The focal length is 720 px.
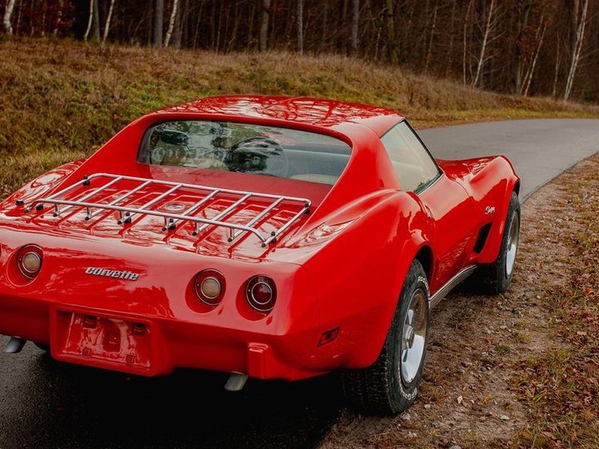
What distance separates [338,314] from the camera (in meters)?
2.84

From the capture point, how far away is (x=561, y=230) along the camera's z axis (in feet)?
23.6

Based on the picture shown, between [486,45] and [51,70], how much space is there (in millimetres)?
33497

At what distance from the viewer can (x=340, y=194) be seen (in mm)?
3290

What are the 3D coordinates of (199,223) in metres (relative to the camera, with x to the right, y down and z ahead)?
(-0.43, 0.00, 3.08)

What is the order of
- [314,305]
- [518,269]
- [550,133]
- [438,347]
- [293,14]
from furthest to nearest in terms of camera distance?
[293,14] → [550,133] → [518,269] → [438,347] → [314,305]

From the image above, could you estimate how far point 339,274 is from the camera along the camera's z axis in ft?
9.35

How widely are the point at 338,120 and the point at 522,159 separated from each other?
9123 millimetres

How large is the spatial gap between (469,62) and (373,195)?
43.4 m

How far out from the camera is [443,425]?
10.9ft

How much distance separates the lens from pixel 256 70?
718 inches

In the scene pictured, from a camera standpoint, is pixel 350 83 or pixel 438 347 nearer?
pixel 438 347

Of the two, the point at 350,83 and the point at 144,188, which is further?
the point at 350,83

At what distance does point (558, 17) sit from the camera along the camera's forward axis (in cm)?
5007

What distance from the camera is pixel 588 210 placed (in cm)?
819

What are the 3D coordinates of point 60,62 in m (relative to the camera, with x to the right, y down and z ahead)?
(-4.75, -3.23, 14.46)

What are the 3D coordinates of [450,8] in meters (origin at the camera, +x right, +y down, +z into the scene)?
(8.77, -12.52, 41.94)

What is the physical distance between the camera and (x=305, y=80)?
19.0 meters

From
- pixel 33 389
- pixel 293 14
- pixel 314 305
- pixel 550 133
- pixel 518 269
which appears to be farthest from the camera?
pixel 293 14

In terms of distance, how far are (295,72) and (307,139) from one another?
51.3ft

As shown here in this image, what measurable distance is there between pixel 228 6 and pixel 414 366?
33.7 m

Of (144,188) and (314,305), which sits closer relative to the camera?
(314,305)

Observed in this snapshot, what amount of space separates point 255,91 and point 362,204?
1435 centimetres
